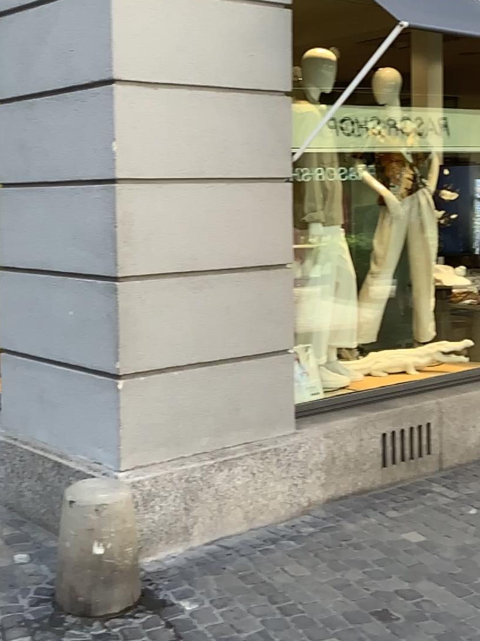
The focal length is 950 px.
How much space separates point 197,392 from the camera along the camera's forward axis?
4.22 m

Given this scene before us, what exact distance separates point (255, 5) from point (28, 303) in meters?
1.73

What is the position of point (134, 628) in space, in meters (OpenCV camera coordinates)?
(-0.37, 1.08, 3.48)

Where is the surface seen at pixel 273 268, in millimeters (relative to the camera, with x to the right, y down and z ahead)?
(153, -243, 4420)

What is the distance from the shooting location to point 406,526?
175 inches

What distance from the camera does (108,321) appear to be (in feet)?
12.9

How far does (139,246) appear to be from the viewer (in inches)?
155

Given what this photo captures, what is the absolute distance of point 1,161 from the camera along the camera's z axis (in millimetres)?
4516

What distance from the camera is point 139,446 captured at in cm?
405

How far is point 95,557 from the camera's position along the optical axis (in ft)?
11.8

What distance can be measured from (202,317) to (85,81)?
3.72 feet

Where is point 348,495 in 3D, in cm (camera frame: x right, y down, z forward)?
(53, 86, 483)

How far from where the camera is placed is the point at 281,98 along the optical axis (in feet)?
14.3

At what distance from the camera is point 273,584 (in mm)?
3836
